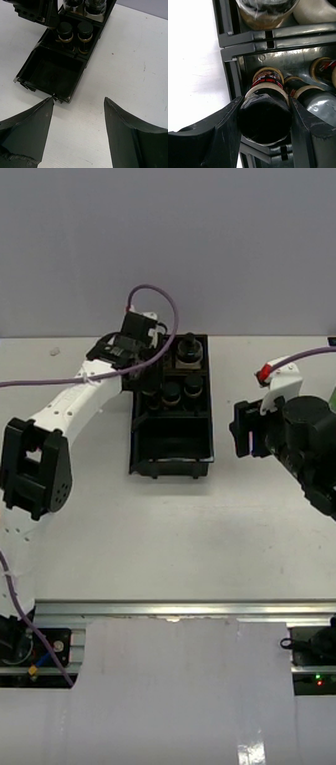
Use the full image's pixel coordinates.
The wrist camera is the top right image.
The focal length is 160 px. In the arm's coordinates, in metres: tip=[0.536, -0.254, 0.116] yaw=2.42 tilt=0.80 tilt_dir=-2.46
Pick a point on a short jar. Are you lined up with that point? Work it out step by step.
Short jar: at (264, 117)
Going straight down, the gripper lands at: (266, 100)
Offset right in the image ≈ -0.007 m
Offset up in the image ≈ -0.003 m
Image right, in the arm's axes = (cos(yaw), sin(yaw)) = (cos(2.42), sin(2.42)) = (-0.751, 0.661)
Image up, in the arm's axes = (-sin(yaw), cos(yaw)) = (-0.661, -0.751)
Move = offset right × image right + offset up × image up = -0.007 × (-0.751, 0.661) + (-0.003) × (-0.661, -0.751) = (0.007, -0.002) m
Goal = tip + move = (0.536, -0.254) + (0.007, -0.002) = (0.543, -0.256) m
Length of the move = √(0.007² + (-0.002)²) = 0.007 m
Lined up (within 0.02 m)? 0.007 < 0.02, so yes
